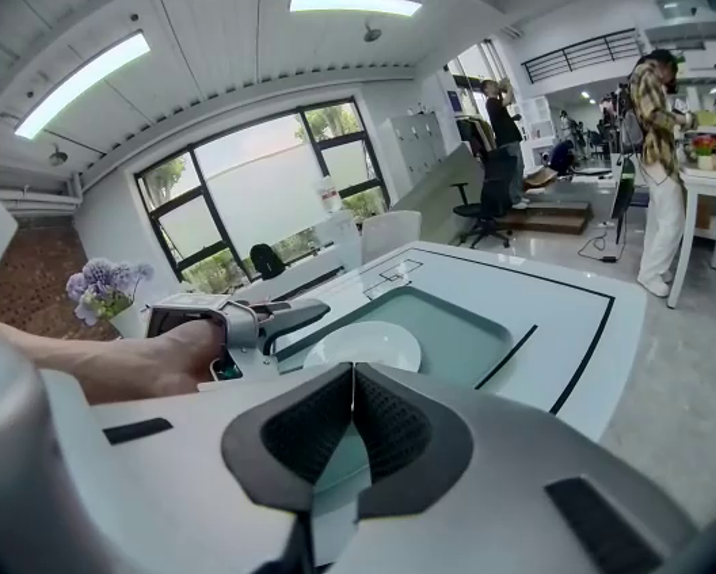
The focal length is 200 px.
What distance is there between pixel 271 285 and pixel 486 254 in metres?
2.75

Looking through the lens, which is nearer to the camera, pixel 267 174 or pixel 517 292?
pixel 517 292

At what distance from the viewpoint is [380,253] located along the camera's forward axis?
101.7cm

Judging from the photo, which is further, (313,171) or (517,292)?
(313,171)

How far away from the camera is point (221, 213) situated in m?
2.46

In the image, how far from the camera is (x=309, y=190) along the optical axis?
285.7cm

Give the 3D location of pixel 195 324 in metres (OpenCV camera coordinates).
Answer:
(-0.141, 0.036, 0.151)

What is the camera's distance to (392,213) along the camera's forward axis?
0.91 m

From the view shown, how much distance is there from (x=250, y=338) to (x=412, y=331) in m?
0.22

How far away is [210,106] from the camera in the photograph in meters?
1.65

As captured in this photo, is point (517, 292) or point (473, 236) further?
point (473, 236)

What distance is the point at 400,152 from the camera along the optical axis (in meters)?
2.45

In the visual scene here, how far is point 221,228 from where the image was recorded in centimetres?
250.9

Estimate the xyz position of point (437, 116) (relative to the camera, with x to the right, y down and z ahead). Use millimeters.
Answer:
(1305, -2726, 2522)

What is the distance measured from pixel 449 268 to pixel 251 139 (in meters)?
3.30

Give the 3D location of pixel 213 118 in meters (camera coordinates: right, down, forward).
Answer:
(-1.903, -2.141, 1.796)

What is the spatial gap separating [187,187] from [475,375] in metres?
3.52

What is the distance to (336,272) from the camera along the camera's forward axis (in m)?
3.03

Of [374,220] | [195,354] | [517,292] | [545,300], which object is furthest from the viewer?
[374,220]

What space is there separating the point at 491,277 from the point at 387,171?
3201mm

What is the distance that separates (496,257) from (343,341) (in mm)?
357

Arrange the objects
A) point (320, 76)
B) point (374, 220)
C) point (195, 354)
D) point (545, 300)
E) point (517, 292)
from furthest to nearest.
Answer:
point (320, 76) → point (374, 220) → point (517, 292) → point (545, 300) → point (195, 354)

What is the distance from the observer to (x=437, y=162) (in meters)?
2.69
